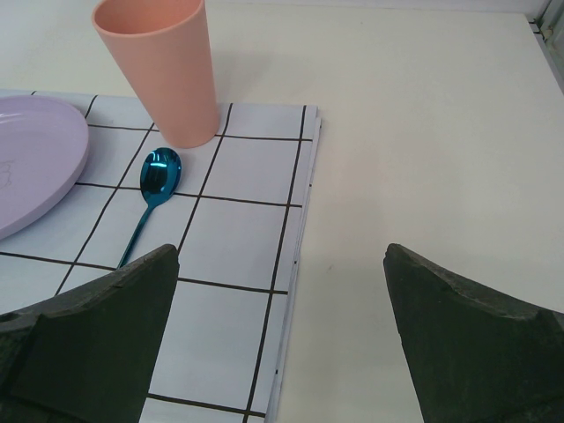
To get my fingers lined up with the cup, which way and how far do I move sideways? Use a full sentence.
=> Measured sideways from the fingers, the position of the cup is 91mm left.
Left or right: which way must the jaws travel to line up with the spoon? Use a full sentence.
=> For alignment with the spoon, the direction of travel is left.
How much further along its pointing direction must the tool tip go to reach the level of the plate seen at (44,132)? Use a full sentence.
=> Moving straight along its axis, the tool tip reaches the level of the plate after 221mm.
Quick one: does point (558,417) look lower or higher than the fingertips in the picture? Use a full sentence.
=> In the picture, point (558,417) appears lower than the fingertips.
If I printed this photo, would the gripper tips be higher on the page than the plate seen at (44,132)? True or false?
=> False.
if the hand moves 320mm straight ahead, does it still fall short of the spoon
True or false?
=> false
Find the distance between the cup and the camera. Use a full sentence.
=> The cup appears at a camera distance of 248mm.
